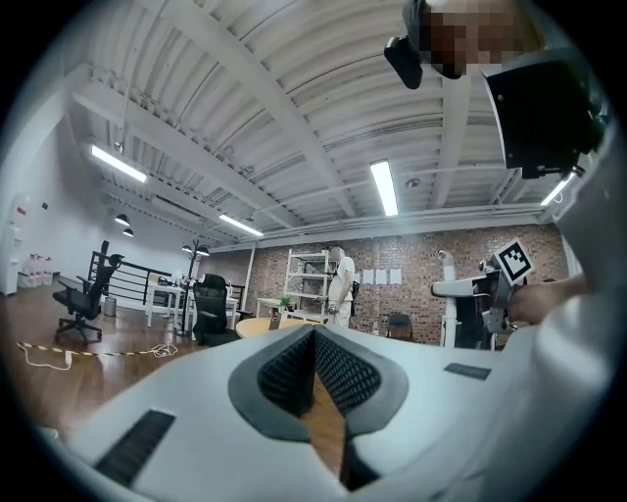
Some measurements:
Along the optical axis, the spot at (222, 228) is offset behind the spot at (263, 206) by 8 ft.
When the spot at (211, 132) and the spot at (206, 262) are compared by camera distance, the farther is the spot at (206, 262).
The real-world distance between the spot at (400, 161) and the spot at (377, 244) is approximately 7 ft.
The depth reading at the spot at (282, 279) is 17 ft.
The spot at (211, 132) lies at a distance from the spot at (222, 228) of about 16 ft.
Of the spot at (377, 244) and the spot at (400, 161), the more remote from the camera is the spot at (377, 244).
